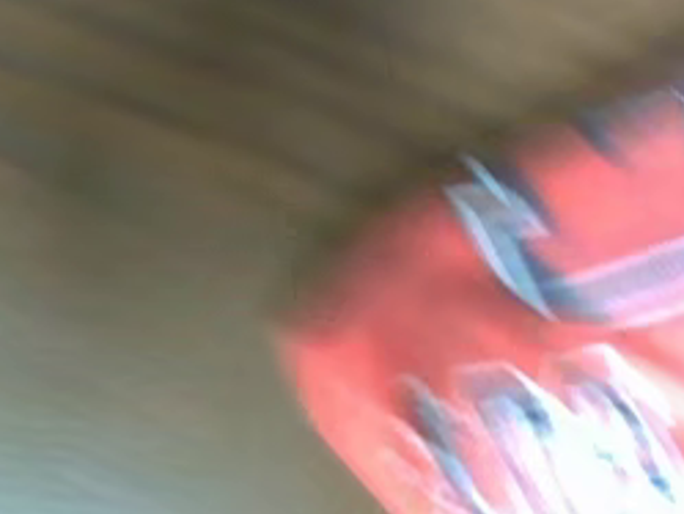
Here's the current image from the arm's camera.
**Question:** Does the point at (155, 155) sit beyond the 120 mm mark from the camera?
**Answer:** yes

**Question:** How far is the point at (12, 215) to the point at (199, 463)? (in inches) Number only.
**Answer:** 2.6

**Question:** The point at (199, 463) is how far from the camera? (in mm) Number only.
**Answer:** 199

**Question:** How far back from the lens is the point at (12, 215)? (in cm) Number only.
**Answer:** 19.1

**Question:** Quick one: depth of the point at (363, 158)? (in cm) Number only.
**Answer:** 21.5

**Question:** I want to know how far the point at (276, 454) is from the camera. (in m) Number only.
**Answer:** 0.204

